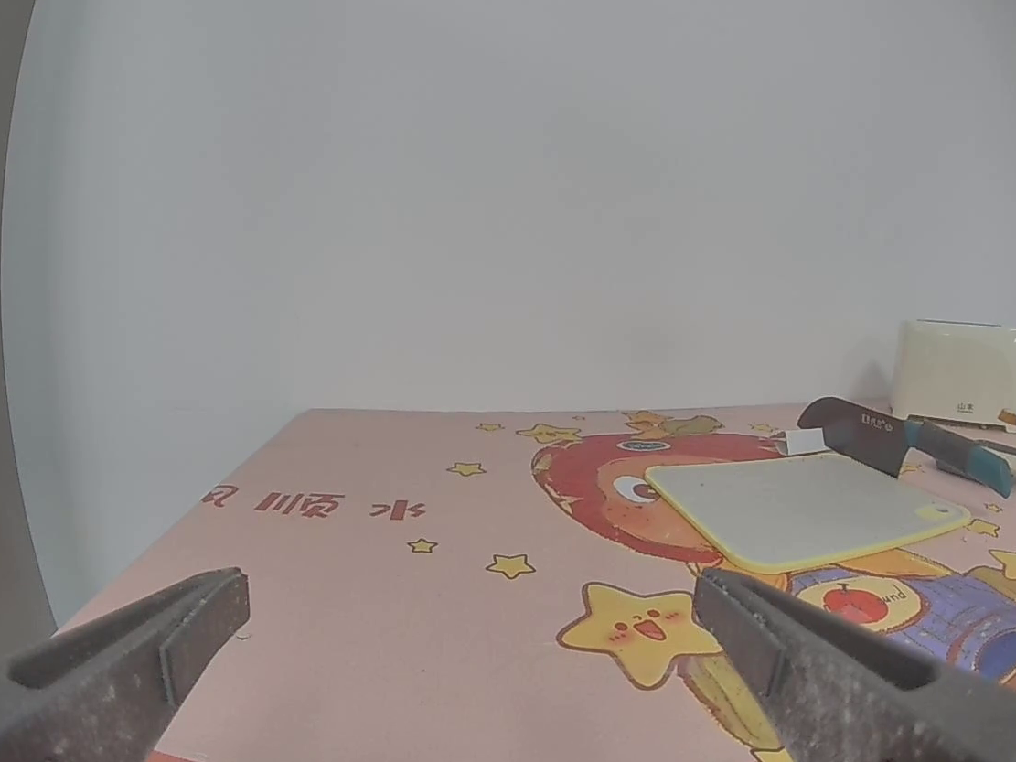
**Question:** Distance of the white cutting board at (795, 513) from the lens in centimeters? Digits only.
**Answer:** 32.6

